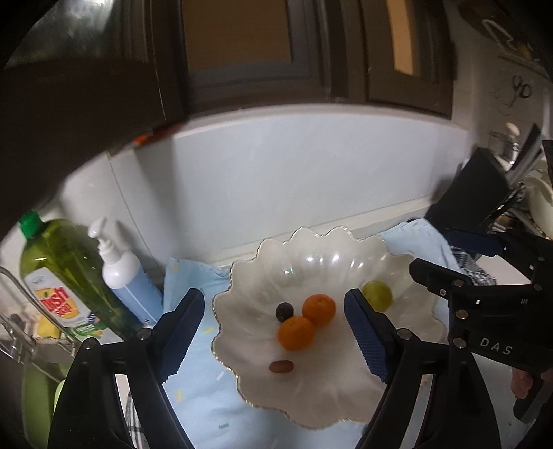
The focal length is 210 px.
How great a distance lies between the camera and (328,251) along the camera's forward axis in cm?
33.5

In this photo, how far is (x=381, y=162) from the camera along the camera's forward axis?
32.5 centimetres

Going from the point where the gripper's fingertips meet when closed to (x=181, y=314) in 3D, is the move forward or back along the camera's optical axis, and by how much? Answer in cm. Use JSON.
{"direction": "back", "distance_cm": 4.4}

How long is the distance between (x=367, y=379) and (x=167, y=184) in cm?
34.8

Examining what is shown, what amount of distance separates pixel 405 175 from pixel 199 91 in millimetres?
427

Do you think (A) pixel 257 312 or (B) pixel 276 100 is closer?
(A) pixel 257 312

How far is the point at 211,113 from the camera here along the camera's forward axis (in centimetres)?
25.8

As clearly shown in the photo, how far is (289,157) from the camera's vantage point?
0.28 metres

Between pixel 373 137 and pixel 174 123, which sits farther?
pixel 373 137

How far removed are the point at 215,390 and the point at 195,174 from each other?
0.906 feet

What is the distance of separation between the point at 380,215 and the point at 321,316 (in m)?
0.25

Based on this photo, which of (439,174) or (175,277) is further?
(439,174)

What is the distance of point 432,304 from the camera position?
0.21 metres

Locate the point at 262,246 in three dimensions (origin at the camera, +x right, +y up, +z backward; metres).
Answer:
(-0.017, -0.018, -0.320)

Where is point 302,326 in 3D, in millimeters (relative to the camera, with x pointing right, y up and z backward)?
(35, -109, -235)

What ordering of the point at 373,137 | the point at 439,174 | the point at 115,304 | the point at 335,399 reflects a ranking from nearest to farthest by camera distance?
the point at 335,399 → the point at 115,304 → the point at 373,137 → the point at 439,174

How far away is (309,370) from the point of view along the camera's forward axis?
0.719ft

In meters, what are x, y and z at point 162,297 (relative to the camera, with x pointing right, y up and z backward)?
(-0.175, -0.099, -0.292)

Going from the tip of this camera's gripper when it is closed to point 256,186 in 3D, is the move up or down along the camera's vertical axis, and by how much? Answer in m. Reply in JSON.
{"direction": "up", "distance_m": 0.101}

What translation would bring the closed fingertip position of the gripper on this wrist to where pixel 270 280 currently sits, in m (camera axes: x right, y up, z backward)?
(-0.005, -0.034, -0.185)

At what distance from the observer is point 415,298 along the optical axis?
23.7 cm

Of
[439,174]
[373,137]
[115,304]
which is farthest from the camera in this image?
[439,174]

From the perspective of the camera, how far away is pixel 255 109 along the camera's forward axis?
26.2 cm

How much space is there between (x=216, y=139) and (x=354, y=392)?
33.9 centimetres

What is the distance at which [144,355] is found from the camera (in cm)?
5.8

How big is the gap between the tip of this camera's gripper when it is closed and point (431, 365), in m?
0.10

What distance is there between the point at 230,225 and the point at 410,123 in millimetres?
368
